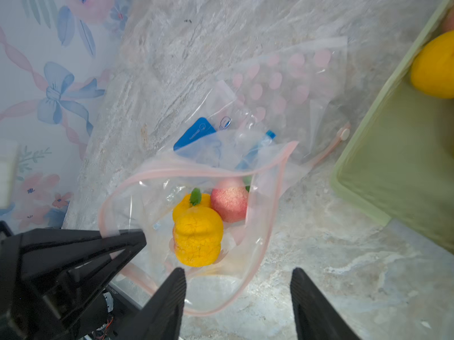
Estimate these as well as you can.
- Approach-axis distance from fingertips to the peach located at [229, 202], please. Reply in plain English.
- The remaining forward travel before the fingers are even with the peach located at [229, 202] is 15.0 cm.
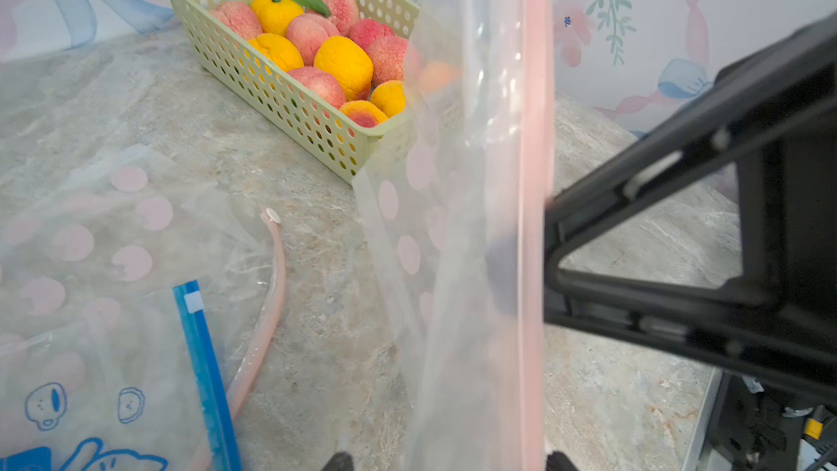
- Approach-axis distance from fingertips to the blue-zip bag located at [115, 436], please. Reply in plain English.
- The remaining forward travel before the fingers are even with the blue-zip bag located at [115, 436] is 9.0 cm.
